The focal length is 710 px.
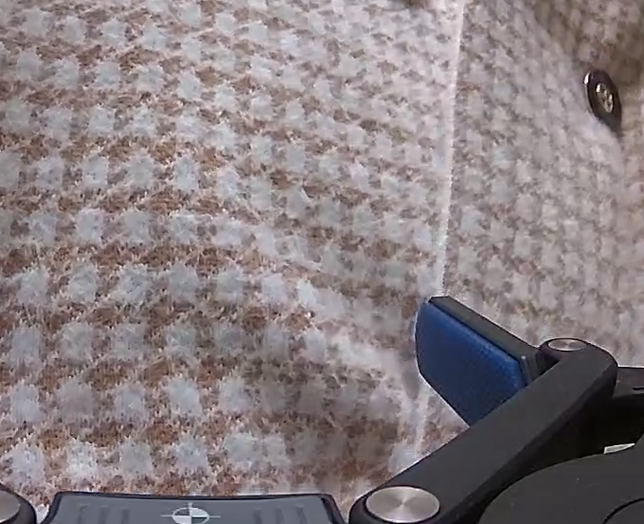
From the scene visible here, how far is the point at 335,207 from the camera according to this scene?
21.1 cm

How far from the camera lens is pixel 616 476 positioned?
7.5cm

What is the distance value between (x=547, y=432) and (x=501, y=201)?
0.537 feet

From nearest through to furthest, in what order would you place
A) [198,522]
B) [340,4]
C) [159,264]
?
[198,522] < [159,264] < [340,4]

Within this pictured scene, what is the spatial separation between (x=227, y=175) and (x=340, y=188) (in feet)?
0.123

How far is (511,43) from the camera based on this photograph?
277 millimetres

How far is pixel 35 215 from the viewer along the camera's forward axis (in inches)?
6.49

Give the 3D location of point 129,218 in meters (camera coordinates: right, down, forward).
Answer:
(-0.049, -0.011, 0.175)

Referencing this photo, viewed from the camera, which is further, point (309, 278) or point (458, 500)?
point (309, 278)

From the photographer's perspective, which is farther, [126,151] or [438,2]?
[438,2]

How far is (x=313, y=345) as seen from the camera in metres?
0.190

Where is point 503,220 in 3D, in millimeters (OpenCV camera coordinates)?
(63, -13, 240)

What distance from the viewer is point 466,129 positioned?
0.793 feet

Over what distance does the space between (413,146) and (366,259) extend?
49 mm

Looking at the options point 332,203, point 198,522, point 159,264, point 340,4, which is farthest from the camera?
point 340,4

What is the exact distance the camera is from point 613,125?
1.045ft

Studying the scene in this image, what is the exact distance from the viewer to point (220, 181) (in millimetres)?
193

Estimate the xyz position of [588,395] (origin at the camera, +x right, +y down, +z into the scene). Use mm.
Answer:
(38, 20, 95)

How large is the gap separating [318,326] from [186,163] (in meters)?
0.058

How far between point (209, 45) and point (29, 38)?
5.7 centimetres

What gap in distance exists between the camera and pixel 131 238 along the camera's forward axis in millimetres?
174

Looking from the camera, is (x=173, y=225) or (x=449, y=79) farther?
(x=449, y=79)

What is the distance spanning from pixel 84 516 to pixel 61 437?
0.314 ft
